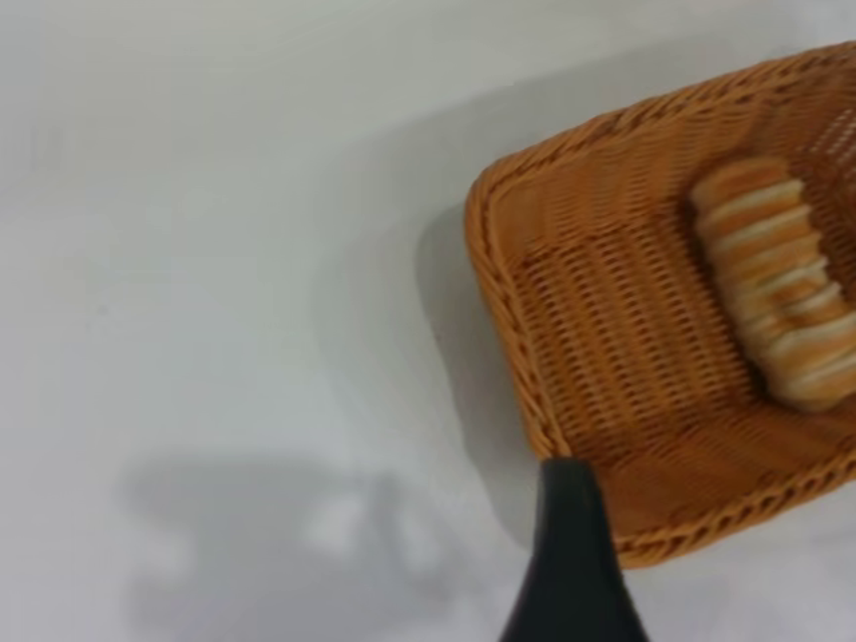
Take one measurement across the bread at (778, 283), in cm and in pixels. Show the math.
True size: about 13.2 cm
Endpoints: (729, 164), (830, 407)
Size in the image = sqrt((830 - 729)^2 + (407 - 164)^2) = 263 px
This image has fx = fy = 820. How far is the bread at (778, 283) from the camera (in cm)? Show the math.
Distance from the camera = focal length * true size / size in the image = 820 * 13.2 / 263 = 41.2 cm
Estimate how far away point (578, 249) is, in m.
0.439
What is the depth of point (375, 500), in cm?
40.8
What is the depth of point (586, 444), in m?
0.413
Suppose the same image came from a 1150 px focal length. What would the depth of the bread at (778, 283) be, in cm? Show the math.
Distance from the camera = focal length * true size / size in the image = 1150 * 13.2 / 263 = 57.7 cm
